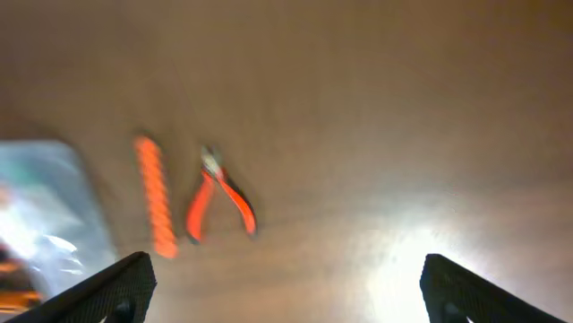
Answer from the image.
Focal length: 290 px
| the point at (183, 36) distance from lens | 0.29 m. |
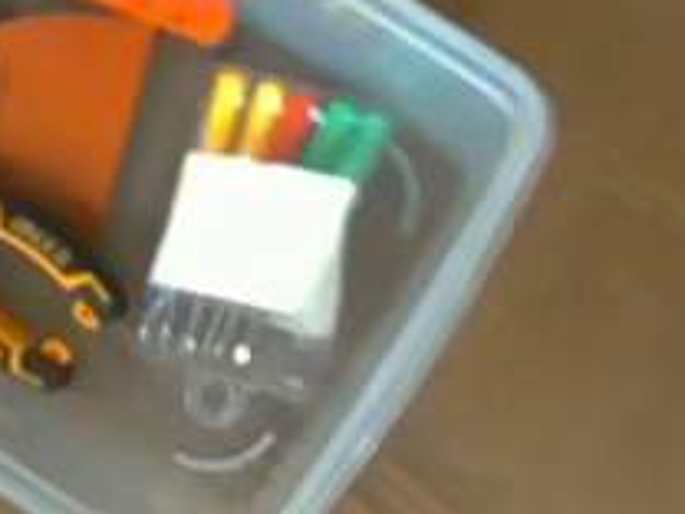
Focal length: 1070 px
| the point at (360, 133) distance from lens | 0.41 m. |
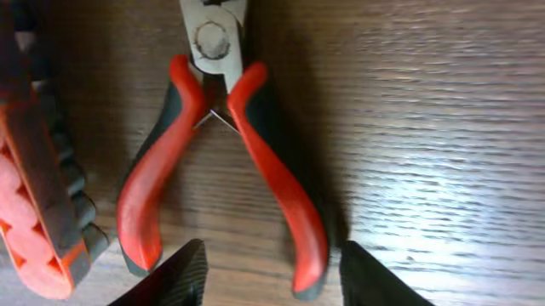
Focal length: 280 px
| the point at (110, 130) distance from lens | 0.09 m. |
